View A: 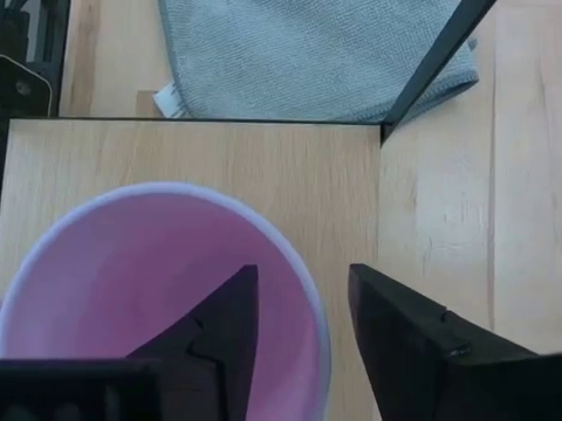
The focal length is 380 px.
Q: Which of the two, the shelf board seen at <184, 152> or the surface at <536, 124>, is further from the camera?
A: The surface at <536, 124>.
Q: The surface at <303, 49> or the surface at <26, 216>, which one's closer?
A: The surface at <26, 216>.
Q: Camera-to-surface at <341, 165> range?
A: Around 18.3 centimetres.
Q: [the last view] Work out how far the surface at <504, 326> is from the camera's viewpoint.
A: Around 21.5 centimetres.
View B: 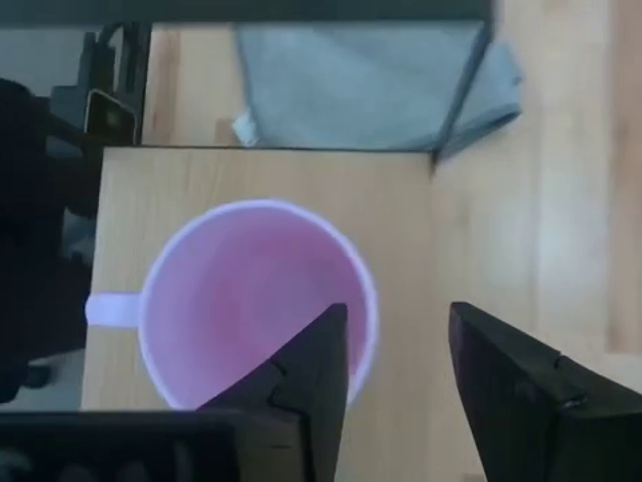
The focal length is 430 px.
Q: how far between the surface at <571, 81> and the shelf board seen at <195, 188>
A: Around 24.7 centimetres.
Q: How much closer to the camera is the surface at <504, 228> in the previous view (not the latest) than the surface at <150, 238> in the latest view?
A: 3.9 centimetres.
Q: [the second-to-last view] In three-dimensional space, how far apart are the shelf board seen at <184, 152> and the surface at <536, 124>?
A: Around 20.1 centimetres.
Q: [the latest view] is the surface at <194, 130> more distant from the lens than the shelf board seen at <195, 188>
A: Yep.
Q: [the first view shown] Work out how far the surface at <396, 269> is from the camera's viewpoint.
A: Around 22.2 centimetres.
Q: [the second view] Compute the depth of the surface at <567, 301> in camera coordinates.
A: Around 25.9 centimetres.
